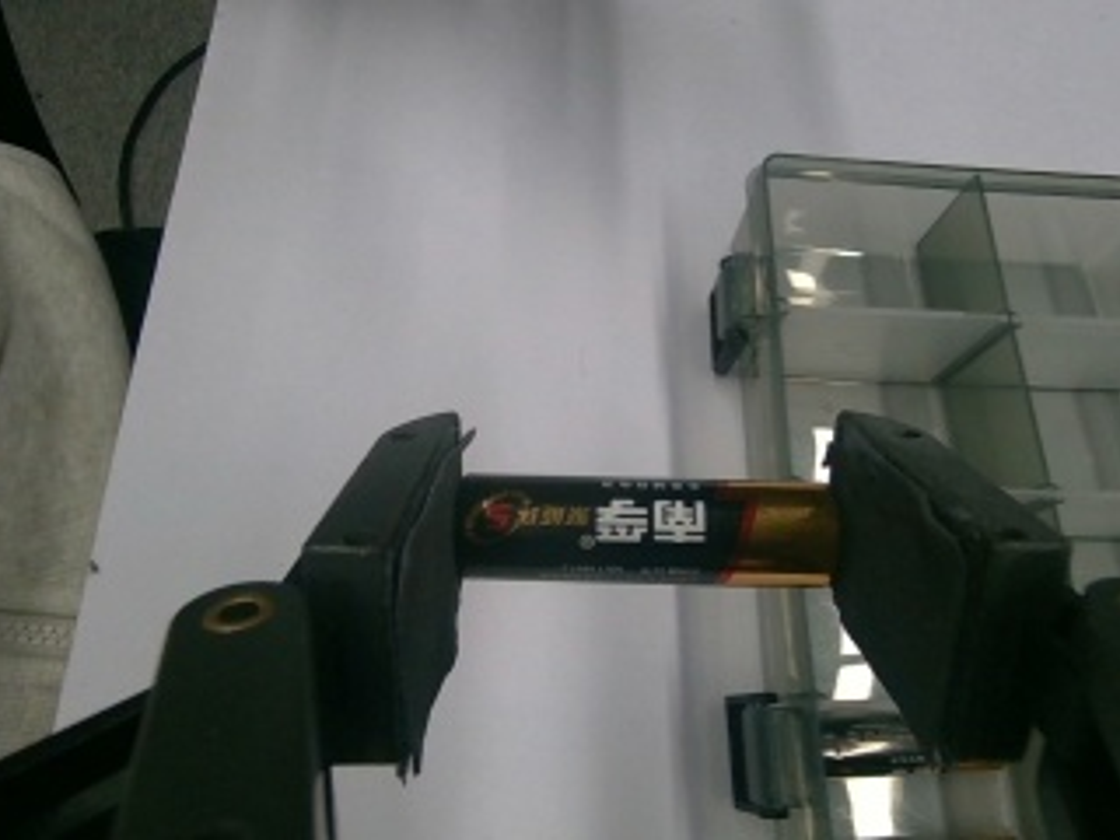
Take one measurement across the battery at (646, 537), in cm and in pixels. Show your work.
Real size ≈ 1.2 cm
Edges: (645, 583), (648, 481)
Size in pixels = √((648 - 645)² + (583 - 481)²) = 102 px
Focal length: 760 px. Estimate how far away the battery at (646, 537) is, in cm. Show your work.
Distance from the camera = focal length · real size / size in pixels = 760 · 1.2 / 102 = 8.9 cm
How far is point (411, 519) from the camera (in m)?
0.073
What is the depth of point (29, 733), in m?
0.213
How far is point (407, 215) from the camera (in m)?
0.248
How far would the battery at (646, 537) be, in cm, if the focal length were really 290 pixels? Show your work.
Distance from the camera = focal length · real size / size in pixels = 290 · 1.2 / 102 = 3.4 cm
